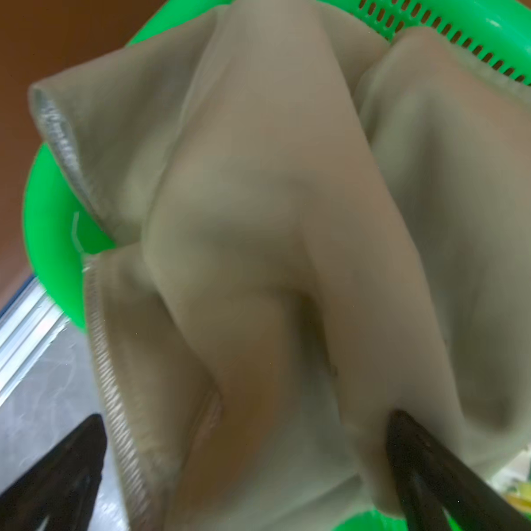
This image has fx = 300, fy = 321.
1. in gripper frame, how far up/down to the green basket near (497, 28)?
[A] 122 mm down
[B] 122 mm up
[B] 122 mm up
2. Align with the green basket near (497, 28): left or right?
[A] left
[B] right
[B] right
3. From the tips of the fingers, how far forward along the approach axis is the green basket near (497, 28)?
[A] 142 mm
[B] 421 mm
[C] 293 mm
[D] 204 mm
[A] 142 mm
